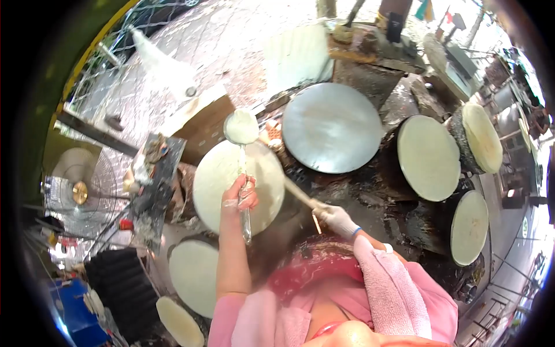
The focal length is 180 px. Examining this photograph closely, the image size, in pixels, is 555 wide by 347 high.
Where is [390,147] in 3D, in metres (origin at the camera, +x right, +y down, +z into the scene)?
(0.435, -0.163, 0.677)

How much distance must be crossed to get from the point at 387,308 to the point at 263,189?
534 mm

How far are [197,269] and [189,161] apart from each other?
4.225 feet

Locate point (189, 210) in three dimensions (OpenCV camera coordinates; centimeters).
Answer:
(-53.5, 13.7, 82.6)

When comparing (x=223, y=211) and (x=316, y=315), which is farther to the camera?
(x=223, y=211)

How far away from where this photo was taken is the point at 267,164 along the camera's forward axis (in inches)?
24.62

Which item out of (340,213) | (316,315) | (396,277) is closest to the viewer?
(316,315)

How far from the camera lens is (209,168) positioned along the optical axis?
2.202 ft

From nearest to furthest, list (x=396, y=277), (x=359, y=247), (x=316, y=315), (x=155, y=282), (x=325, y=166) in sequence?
(x=316, y=315) → (x=396, y=277) → (x=359, y=247) → (x=325, y=166) → (x=155, y=282)

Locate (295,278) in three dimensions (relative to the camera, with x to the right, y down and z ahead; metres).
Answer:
(0.009, 0.185, 0.318)

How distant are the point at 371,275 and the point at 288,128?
1.909 ft

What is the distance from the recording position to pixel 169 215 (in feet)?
2.704

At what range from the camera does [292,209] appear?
1.286 m

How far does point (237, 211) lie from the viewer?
0.351 m

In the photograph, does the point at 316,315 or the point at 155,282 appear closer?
the point at 316,315

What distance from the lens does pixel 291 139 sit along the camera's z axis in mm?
664

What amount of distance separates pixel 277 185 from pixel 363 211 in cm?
97.0

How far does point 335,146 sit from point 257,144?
11.60 inches

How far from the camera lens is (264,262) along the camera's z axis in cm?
125.7

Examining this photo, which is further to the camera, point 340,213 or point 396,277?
point 340,213

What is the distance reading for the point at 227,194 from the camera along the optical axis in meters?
0.358

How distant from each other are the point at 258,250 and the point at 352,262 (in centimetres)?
101.3

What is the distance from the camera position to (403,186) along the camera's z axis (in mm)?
655
